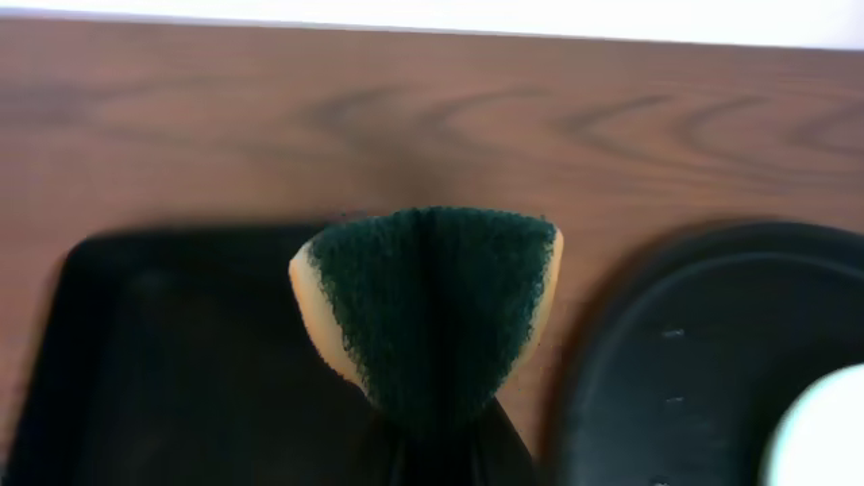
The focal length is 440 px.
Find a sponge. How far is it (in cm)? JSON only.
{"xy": [424, 282], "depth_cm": 7.9}
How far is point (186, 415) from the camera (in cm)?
23.9
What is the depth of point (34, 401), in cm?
20.5
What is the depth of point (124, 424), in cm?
23.4
